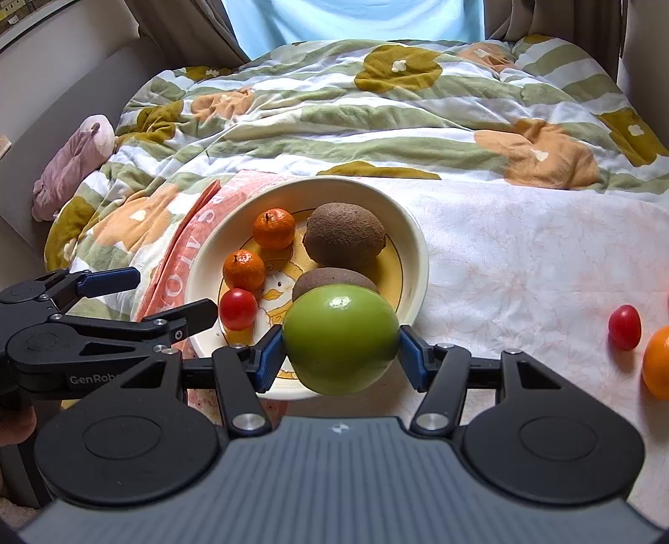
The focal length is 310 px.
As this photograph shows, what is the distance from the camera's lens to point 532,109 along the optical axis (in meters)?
0.579

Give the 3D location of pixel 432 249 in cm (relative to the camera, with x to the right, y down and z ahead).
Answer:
(8.0, -0.7, 25.6)

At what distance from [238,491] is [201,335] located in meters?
0.208

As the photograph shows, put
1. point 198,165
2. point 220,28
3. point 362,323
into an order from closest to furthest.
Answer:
point 362,323, point 198,165, point 220,28

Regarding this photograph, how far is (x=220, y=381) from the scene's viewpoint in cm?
7.5

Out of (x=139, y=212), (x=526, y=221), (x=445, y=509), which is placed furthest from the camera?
(x=139, y=212)

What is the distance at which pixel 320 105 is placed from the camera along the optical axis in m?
0.727

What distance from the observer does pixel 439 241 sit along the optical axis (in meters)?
0.260

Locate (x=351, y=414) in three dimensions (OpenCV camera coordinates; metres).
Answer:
(0.009, 0.108, 0.197)

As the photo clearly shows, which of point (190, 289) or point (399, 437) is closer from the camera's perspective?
point (399, 437)

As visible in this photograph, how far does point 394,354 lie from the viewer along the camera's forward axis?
0.402 ft

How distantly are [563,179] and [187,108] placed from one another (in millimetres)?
1083

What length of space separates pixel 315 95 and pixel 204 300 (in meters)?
0.794

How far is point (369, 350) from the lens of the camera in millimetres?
115

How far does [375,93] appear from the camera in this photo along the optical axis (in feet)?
2.462

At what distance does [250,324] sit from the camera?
0.792 ft

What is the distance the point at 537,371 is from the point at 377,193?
0.206m

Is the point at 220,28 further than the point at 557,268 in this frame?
Yes

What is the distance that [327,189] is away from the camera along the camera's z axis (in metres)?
0.286

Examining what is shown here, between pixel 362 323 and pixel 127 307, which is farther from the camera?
pixel 127 307

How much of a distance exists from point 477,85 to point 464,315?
65.5 cm

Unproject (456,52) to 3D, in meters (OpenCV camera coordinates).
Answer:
(0.405, -0.702, 0.840)

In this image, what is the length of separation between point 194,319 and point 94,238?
2.329ft
